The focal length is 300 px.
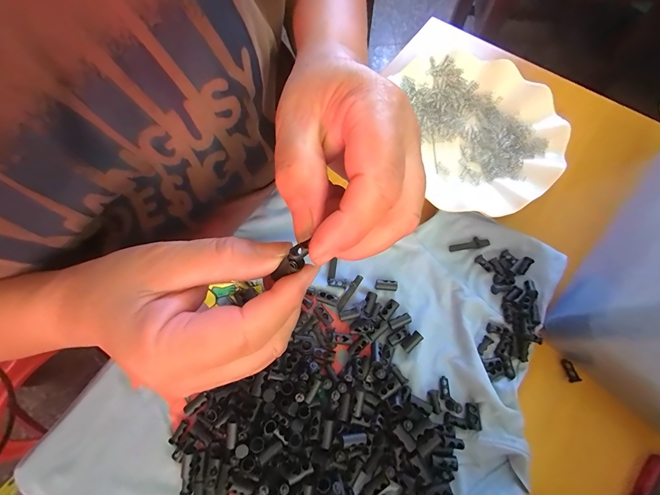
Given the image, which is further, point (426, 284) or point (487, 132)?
point (487, 132)

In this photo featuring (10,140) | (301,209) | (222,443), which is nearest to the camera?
(301,209)

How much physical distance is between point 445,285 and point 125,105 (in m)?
0.260

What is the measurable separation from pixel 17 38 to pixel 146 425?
24.9cm

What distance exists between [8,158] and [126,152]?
52 mm

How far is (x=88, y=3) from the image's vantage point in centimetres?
13.8

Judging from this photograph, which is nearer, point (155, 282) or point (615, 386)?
point (155, 282)

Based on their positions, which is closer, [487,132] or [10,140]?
[10,140]

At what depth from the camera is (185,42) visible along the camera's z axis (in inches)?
6.15

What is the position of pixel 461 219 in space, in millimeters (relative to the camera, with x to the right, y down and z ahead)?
(123, -26, 282)

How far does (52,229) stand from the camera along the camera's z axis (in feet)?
0.572

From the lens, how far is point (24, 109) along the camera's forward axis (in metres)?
0.146

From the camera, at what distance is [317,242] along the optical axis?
0.119m

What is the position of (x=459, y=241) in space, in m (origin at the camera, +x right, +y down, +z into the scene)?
(0.118, -0.005, 0.275)

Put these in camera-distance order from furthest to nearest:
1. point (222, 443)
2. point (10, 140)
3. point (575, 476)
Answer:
point (575, 476)
point (222, 443)
point (10, 140)

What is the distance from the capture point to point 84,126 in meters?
0.164

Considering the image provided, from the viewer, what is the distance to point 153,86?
0.559 ft

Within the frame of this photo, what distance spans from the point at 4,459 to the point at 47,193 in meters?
0.549

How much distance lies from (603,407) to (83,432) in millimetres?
403

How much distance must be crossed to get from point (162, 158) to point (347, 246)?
0.153 m

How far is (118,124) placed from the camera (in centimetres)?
17.4

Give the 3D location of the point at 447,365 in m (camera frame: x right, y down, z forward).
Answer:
(0.094, 0.094, 0.241)

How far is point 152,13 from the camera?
5.73 inches
